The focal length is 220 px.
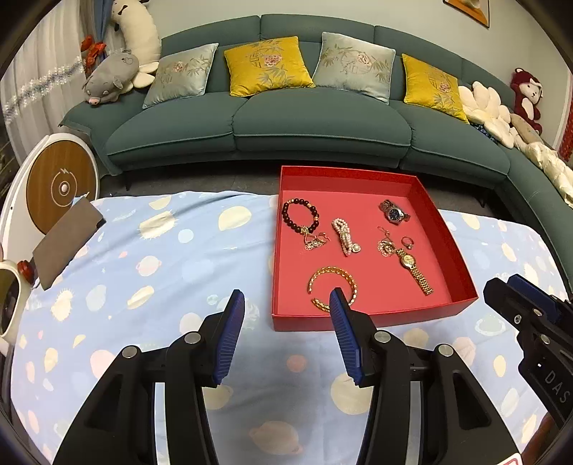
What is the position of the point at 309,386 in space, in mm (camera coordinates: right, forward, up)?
(22, 182, -143)

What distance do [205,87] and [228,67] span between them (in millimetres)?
168

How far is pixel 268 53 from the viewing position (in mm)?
836

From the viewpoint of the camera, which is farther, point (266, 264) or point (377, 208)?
point (377, 208)

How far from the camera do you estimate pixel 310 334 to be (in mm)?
218

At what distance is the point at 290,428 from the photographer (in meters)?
0.15

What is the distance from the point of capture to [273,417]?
0.16m

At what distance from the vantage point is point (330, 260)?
0.28 meters

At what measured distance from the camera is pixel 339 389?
0.587 ft

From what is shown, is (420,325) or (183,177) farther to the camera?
(183,177)

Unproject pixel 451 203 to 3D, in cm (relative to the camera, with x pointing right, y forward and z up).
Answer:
(90.0, 96.7, 20.2)

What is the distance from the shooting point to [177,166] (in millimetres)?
1177

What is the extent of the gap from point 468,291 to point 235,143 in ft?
2.80

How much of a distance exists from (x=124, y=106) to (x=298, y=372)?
1.41 meters

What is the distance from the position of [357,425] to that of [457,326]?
17.6cm

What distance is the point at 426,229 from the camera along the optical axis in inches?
12.05

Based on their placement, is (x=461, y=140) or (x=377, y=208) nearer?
(x=377, y=208)
